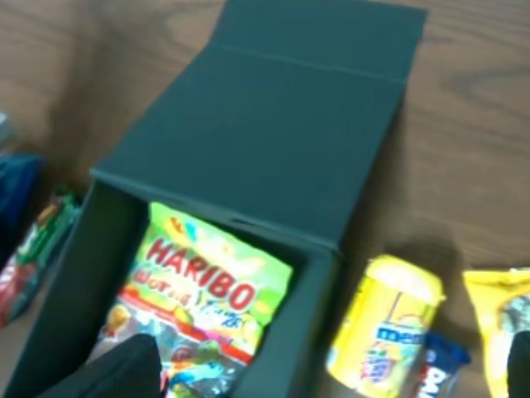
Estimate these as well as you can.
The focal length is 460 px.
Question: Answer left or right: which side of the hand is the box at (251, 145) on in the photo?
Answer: left

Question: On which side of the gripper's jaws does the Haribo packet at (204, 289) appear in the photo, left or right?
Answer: left

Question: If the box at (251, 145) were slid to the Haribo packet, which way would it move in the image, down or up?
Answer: down

